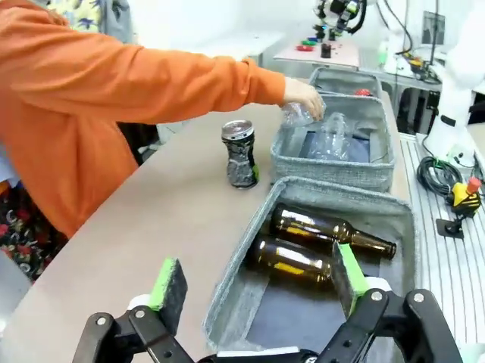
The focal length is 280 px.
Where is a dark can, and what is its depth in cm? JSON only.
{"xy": [238, 132], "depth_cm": 45.3}
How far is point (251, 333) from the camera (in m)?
0.308
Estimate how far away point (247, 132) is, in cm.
45.6
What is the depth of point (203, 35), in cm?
219.6
